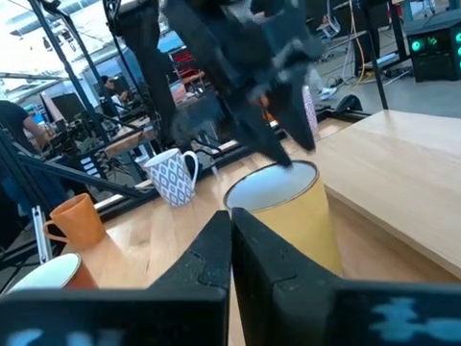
is the mug near column 76, row 217 thinner than 11 inches across
Write 1 for yes and 0 for no.
1
How far does the mug near column 76, row 217 sit from the handle near column 50, row 222 in inches?
About 2.7 inches
How far does the camera sit from the handle near column 50, row 222 in inches?
About 26.4 inches
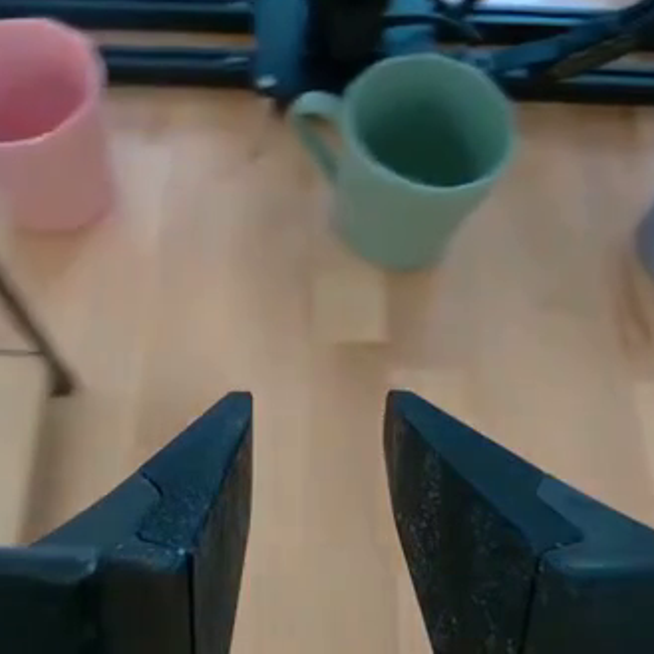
is the green mug thinner than 5 inches across
Write 1 for yes and 0 for no.
1
How far does the camera sit from the green mug in inches?
About 14.5 inches
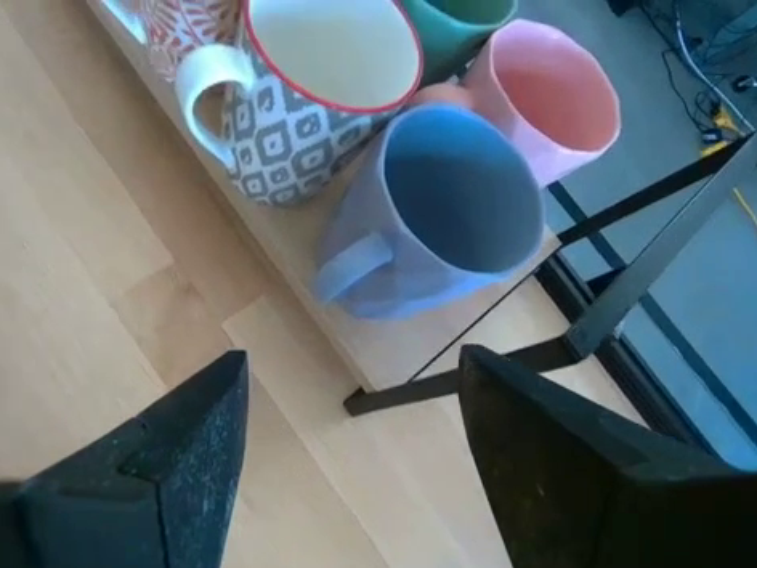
is the blue-grey mug near column 435, row 231 thinner than 2 inches across
Write 1 for yes and 0 for no.
0
How far does the camera sit from the pink mug near column 538, row 89 in inches?
About 12.3 inches
